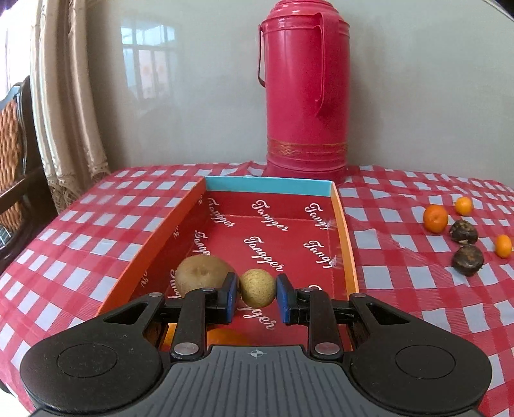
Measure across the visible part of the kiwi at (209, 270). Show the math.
Physical span ≈ 4.3 cm
Edges: (175, 279), (230, 265)
Apparent span = √((230 - 175)² + (279 - 265)²) = 57 px
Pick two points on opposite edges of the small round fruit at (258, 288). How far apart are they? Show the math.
Physical span ≈ 2.2 cm
Edges: (257, 268), (259, 308)
Apparent span = √((259 - 257)² + (308 - 268)²) = 40 px
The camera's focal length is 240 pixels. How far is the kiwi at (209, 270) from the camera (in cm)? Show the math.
Distance from the camera = focal length × physical span / apparent span = 240 × 4.3 / 57 = 18.1 cm
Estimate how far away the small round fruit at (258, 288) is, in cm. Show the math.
Distance from the camera = focal length × physical span / apparent span = 240 × 2.2 / 40 = 13.2 cm
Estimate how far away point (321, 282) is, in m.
0.221
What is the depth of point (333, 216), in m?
0.260
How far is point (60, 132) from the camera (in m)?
0.417
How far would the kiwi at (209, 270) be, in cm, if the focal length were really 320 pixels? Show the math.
Distance from the camera = focal length × physical span / apparent span = 320 × 4.3 / 57 = 24.1 cm
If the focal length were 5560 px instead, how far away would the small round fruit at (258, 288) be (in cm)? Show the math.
Distance from the camera = focal length × physical span / apparent span = 5560 × 2.2 / 40 = 305.8 cm
